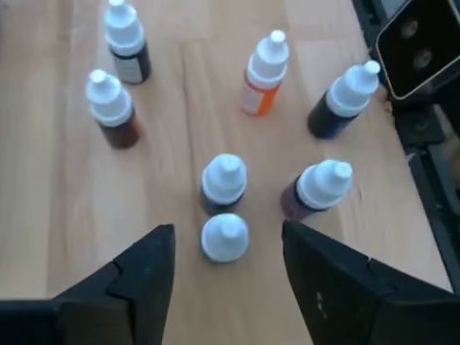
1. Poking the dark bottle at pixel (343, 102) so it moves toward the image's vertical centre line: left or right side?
right
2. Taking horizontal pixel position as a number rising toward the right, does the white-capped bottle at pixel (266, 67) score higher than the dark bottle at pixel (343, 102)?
no
